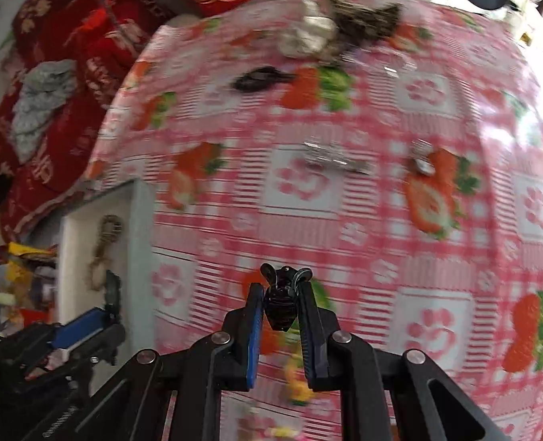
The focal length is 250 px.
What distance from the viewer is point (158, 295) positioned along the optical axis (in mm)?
235

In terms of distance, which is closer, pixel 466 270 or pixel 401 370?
pixel 401 370

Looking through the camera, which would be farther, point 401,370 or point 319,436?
point 319,436

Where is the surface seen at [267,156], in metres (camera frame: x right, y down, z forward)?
(-0.005, -0.064, 0.239)

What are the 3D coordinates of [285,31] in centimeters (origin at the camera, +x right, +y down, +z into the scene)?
(1.7, -25.7, 26.1)

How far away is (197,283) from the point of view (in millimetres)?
224

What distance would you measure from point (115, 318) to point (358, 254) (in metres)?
0.202

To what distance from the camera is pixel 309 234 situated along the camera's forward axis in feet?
0.667

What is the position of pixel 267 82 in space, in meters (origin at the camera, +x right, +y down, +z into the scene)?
(-0.006, -0.167, 0.264)

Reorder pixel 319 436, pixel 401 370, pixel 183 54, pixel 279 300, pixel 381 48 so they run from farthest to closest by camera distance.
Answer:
pixel 183 54
pixel 381 48
pixel 319 436
pixel 279 300
pixel 401 370

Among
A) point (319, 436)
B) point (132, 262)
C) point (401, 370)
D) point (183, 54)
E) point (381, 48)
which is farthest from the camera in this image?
point (183, 54)

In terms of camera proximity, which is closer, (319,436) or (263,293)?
(263,293)

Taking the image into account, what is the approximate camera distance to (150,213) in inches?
10.24

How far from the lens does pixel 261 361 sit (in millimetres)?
184

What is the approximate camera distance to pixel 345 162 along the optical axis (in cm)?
21.0

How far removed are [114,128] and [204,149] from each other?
26.3 cm

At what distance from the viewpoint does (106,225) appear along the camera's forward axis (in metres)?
0.276

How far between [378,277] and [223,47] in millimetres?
411

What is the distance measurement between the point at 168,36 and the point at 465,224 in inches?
25.83

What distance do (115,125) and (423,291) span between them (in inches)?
20.66

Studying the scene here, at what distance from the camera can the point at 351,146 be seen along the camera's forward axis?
0.214 m

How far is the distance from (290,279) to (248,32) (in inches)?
16.47

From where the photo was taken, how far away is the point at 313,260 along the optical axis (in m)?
0.196
